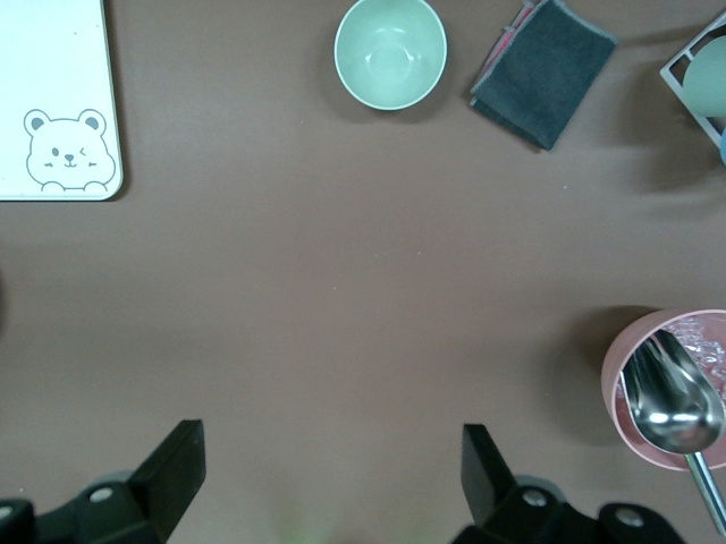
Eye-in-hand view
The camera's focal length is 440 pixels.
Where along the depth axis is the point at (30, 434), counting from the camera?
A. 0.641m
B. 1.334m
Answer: A
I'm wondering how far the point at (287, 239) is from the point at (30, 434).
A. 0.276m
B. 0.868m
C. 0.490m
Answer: C
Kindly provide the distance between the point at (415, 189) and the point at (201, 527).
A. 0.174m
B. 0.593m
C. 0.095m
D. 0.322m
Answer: B
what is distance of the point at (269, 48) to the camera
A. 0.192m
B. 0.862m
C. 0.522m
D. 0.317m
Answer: C
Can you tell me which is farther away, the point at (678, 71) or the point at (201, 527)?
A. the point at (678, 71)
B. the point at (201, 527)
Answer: B
